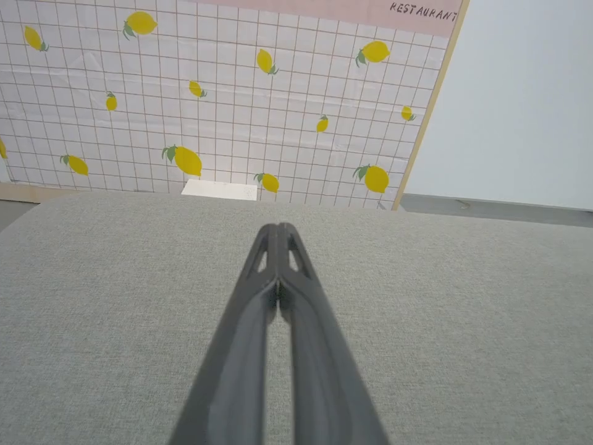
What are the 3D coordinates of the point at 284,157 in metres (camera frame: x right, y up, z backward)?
(-0.040, 0.200, -0.933)

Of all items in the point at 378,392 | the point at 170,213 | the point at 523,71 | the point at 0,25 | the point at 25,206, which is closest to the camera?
the point at 378,392

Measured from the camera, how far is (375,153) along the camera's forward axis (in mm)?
952

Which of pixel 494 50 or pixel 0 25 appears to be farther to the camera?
pixel 494 50

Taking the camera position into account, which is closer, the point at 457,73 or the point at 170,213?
the point at 170,213

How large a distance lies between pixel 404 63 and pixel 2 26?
1.043 metres

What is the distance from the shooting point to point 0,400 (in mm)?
174

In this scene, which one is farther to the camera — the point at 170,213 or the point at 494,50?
the point at 494,50

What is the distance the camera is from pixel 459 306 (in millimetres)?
313

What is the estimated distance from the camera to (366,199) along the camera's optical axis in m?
1.040

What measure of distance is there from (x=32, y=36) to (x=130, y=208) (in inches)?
27.64

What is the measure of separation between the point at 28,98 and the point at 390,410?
1.086m

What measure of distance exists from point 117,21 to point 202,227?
67.9 centimetres

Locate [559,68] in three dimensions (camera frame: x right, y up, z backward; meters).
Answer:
(0.869, 0.509, -1.040)

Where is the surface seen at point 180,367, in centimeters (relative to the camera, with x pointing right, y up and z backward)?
(-8.5, -10.5, -21.6)

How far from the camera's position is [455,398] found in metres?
0.231

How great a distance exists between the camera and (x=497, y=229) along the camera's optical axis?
47.2 cm

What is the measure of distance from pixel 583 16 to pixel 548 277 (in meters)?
1.093

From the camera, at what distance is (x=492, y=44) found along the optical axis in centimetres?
97.7

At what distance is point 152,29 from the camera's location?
705 millimetres

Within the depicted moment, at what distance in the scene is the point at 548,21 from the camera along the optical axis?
0.956 meters

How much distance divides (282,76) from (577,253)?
70.6 centimetres

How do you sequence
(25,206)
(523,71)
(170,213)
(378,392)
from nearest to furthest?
(378,392) < (170,213) < (25,206) < (523,71)
